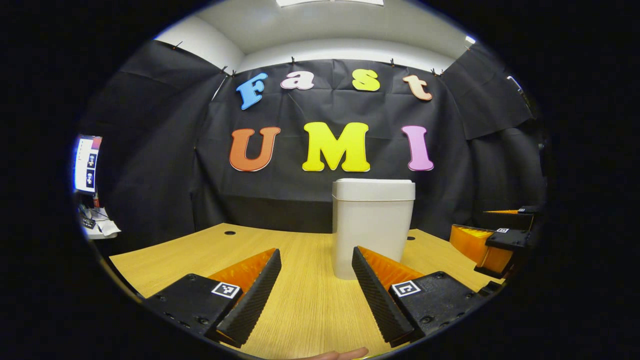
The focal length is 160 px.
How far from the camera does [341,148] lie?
0.75 m

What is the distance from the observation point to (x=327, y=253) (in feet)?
1.58

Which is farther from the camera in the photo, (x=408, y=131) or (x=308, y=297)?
(x=408, y=131)

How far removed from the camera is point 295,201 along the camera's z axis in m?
0.71

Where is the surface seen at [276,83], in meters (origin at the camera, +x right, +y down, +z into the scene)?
(-0.258, -0.718, 0.786)

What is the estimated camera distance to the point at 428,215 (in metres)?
0.69

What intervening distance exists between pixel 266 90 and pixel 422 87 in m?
1.03

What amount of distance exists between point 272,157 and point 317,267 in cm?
59.6

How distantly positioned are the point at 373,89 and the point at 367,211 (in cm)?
91.9

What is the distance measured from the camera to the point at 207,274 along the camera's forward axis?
0.840ft

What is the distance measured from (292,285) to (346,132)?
74.9cm

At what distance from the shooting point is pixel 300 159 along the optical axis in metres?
0.76

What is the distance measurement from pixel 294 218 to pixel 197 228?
0.60 m

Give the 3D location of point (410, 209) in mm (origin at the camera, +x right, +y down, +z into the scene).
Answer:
(199, 60, 299)

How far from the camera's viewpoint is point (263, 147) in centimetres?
75.6

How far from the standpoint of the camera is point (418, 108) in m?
0.73

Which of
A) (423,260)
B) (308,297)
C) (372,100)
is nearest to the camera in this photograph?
(308,297)

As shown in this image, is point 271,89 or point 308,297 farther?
point 271,89

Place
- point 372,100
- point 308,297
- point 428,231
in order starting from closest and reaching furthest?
point 308,297 < point 428,231 < point 372,100

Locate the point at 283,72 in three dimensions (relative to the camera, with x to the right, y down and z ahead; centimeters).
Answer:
(-22.8, -84.7, 79.5)

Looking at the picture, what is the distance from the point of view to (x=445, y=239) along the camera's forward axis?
0.63 meters

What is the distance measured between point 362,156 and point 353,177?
0.13m

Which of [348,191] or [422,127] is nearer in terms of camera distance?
[348,191]
